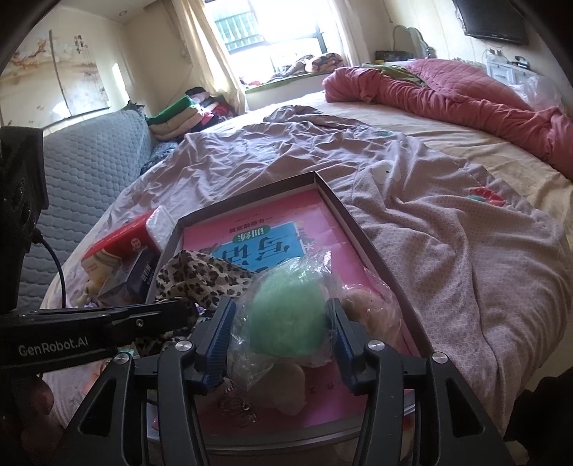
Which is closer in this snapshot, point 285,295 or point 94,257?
point 285,295

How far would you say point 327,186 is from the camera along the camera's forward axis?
0.26m

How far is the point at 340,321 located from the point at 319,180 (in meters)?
0.23

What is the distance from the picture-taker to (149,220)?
10.04 inches

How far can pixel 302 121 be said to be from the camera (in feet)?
2.08

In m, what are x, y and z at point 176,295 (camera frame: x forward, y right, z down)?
(0.141, -0.075, 0.035)

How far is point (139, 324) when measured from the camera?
0.10 m

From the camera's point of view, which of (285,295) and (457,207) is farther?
(457,207)

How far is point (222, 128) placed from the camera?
1289 mm

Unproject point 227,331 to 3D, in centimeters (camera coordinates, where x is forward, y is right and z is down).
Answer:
(9.7, -2.6, 4.1)

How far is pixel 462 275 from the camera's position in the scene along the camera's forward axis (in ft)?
0.46

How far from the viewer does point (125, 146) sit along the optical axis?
1.08 metres

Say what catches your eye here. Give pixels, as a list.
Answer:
- clear plastic bag (287, 315)

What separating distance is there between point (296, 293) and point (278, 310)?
12mm

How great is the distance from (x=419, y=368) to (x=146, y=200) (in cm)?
70.1

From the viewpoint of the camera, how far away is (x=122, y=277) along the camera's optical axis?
7.92 inches

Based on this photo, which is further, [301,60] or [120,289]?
[301,60]

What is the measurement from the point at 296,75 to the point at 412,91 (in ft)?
8.17
